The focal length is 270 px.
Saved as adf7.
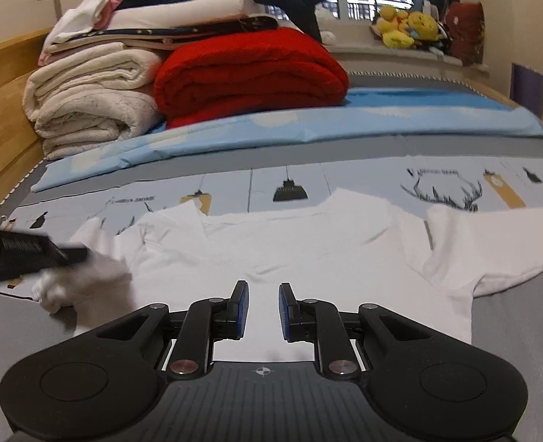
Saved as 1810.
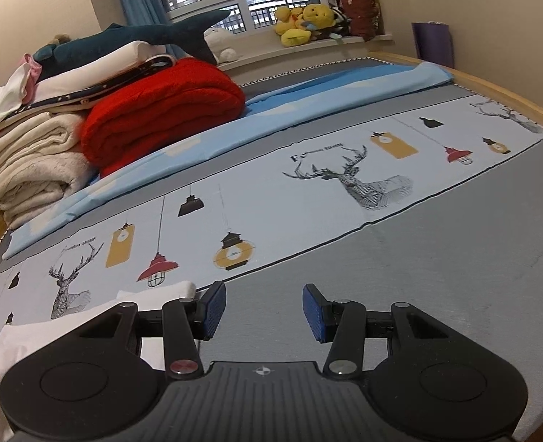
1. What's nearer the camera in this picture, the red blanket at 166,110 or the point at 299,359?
the point at 299,359
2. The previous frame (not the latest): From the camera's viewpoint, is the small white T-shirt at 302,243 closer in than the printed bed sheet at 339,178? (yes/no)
yes
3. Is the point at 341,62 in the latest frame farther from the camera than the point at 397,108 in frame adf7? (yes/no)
yes
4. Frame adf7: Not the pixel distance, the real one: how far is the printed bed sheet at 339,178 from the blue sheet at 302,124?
about 23.7 cm
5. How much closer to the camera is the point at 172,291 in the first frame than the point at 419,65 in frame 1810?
50.7 cm
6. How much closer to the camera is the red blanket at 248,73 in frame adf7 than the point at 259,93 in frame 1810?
36.1 cm
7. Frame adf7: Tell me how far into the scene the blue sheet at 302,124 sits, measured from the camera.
about 64.1 cm
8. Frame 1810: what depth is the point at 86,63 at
about 71.0 cm
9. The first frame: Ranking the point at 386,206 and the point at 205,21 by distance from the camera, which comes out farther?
the point at 205,21
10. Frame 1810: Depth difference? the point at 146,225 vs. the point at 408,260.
about 21.6 cm
